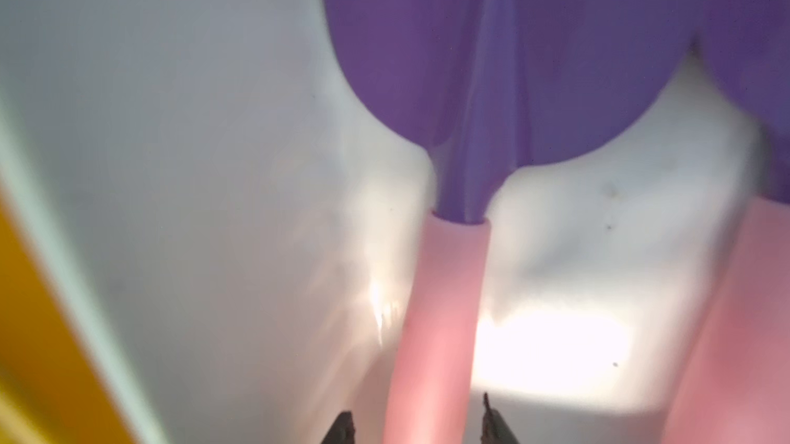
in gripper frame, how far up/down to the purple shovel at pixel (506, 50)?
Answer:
Up: 0.088 m.
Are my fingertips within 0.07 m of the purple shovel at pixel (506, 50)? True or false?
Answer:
False.
